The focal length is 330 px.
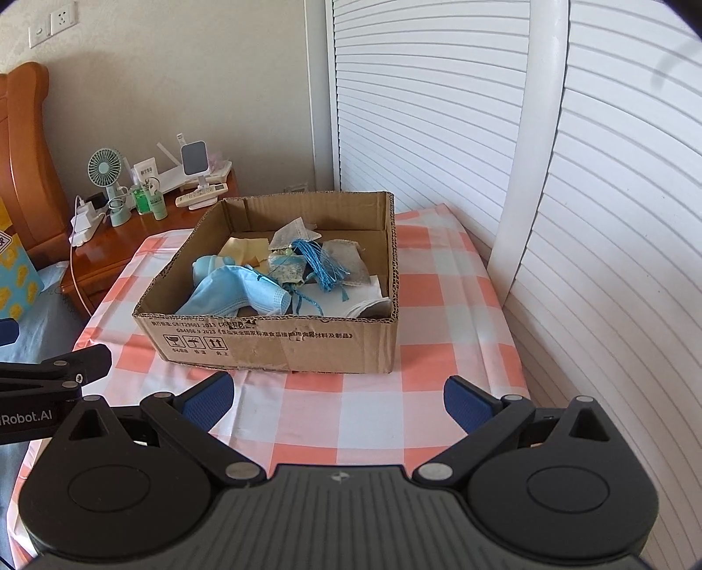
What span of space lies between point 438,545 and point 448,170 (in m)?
0.550

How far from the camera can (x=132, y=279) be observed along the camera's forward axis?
435mm

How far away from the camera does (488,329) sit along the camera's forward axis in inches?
13.19

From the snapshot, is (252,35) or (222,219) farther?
(252,35)

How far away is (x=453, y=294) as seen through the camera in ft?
1.237

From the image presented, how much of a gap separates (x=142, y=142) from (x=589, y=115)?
3.419 feet

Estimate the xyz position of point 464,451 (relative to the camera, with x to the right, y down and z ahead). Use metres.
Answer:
(0.029, 0.036, 0.068)

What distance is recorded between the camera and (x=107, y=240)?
0.648 m

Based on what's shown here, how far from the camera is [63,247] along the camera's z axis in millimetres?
631

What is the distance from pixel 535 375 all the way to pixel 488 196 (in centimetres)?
26.5

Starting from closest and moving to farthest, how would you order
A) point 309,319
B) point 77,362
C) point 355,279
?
point 77,362 < point 309,319 < point 355,279

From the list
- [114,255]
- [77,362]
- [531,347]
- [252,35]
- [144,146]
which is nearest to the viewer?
[77,362]

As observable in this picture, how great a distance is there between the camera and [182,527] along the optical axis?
4.1 centimetres

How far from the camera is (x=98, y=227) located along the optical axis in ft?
2.314

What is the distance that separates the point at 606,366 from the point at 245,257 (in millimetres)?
454

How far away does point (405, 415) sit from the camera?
0.273 m

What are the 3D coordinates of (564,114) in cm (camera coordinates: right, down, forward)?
(21.8, -18.3, 22.7)

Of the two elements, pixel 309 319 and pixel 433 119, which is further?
pixel 433 119

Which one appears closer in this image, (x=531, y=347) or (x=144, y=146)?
(x=531, y=347)

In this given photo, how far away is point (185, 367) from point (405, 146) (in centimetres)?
55.8

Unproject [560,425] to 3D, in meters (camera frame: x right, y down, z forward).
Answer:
(0.061, 0.035, 0.071)

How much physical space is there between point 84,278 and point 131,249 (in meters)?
0.135

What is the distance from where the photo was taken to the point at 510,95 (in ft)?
1.027
